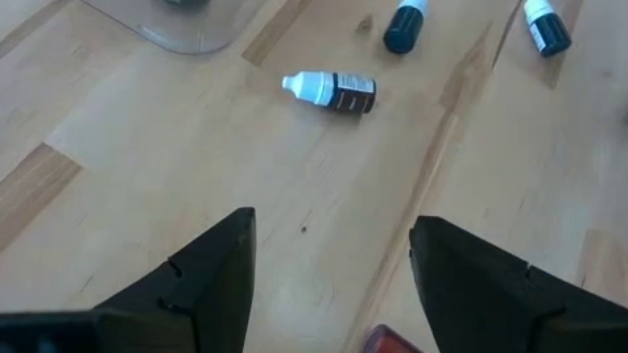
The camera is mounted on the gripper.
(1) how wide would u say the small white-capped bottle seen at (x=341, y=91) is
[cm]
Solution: About 1.8 cm
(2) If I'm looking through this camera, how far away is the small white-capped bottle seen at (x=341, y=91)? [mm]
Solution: About 222 mm
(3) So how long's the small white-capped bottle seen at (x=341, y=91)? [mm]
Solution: About 49 mm
